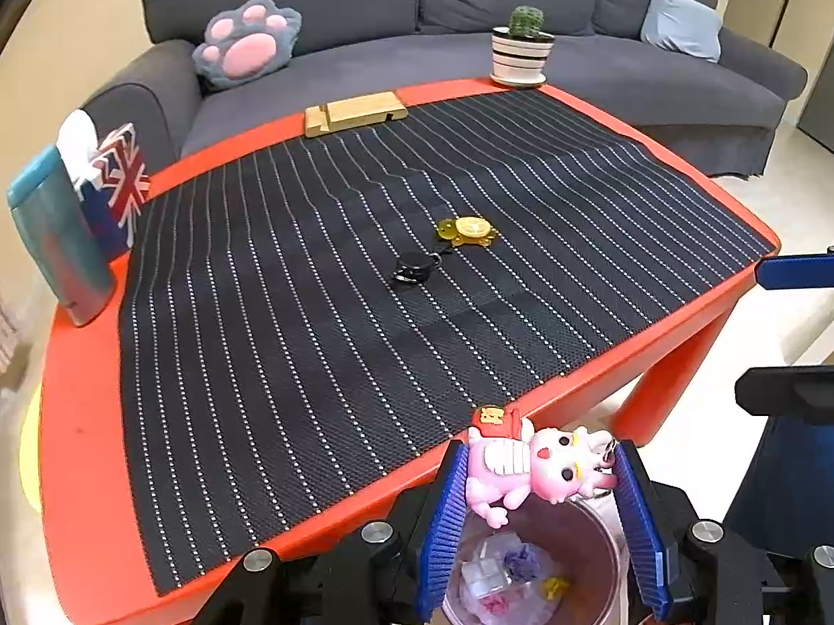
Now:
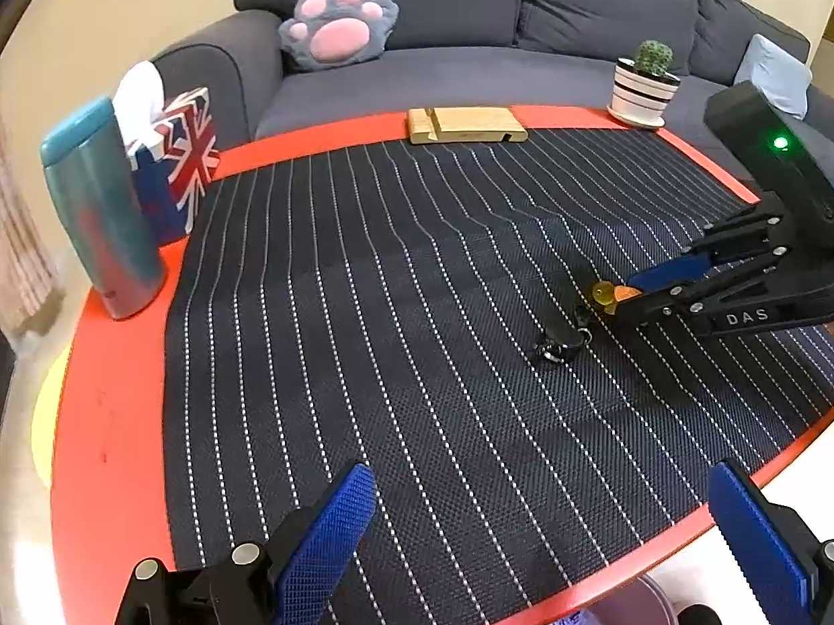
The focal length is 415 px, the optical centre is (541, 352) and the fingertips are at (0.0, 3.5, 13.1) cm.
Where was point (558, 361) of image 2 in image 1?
[411, 281]
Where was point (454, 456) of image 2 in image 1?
[331, 371]
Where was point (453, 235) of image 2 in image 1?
[333, 204]
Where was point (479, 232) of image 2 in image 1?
[354, 198]
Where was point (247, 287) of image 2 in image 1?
[177, 276]
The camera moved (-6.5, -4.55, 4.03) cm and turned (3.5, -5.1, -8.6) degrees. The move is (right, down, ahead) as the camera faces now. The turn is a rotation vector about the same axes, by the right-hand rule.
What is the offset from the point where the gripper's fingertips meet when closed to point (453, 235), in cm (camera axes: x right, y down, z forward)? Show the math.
Match in image 1: (333, 204)
Lens distortion: too large to triangulate
Depth by eye ≈ 27.6 cm
Right of the camera ≈ -6.1 cm
Down from the camera ≈ -8.1 cm
From the fingertips = (right, down, depth) − fingertips = (-6.1, -8.1, 27.6) − (0.0, 3.5, 13.1) = (-6.1, -11.6, 14.5) cm
Would closing now pinch that exact spot? no
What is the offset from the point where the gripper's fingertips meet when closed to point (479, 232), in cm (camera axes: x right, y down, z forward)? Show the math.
Match in image 1: (354, 198)
Lens distortion: too large to triangulate
Depth by eye ≈ 28.1 cm
Right of the camera ≈ -4.3 cm
Down from the camera ≈ -8.4 cm
From the fingertips = (right, down, depth) − fingertips = (-4.3, -8.4, 28.1) − (0.0, 3.5, 13.1) = (-4.3, -11.9, 15.0) cm
Would closing now pinch that exact spot? no
